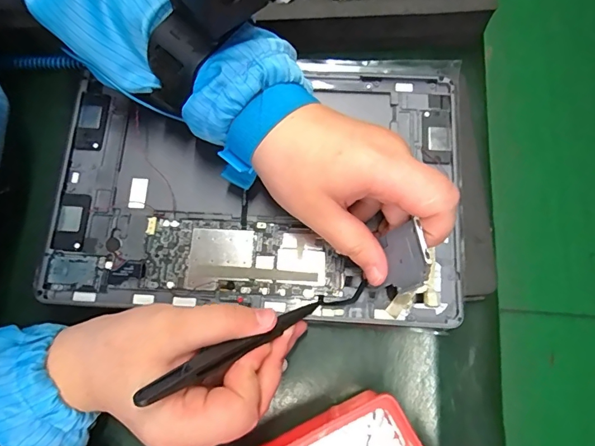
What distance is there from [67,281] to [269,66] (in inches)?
7.04

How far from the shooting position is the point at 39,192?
318mm

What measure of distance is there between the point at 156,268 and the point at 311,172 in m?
0.12

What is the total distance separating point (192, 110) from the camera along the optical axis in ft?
0.77

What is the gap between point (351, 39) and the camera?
326 mm

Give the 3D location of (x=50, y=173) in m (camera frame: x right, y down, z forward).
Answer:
(-0.181, -0.036, 0.322)

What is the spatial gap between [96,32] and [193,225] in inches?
4.89

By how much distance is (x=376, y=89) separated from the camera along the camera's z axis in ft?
1.00

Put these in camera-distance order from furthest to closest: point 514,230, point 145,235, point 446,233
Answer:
point 514,230
point 145,235
point 446,233

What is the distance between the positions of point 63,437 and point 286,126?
0.645 ft

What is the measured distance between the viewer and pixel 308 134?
0.22 meters

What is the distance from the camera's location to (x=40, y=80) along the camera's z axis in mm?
329

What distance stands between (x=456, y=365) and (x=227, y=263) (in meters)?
0.16

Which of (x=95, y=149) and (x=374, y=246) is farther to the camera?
(x=95, y=149)

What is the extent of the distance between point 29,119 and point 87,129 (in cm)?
6.5

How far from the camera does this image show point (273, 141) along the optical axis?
0.22 m

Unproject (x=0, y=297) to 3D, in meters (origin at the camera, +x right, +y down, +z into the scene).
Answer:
(-0.201, 0.050, 0.297)

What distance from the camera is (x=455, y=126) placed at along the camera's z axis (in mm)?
294

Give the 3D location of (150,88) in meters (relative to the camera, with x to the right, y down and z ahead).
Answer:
(-0.089, -0.081, 0.265)

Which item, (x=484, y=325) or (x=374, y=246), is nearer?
(x=374, y=246)

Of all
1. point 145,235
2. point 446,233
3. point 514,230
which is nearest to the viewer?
point 446,233

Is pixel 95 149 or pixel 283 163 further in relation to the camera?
pixel 95 149

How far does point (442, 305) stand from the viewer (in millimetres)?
263
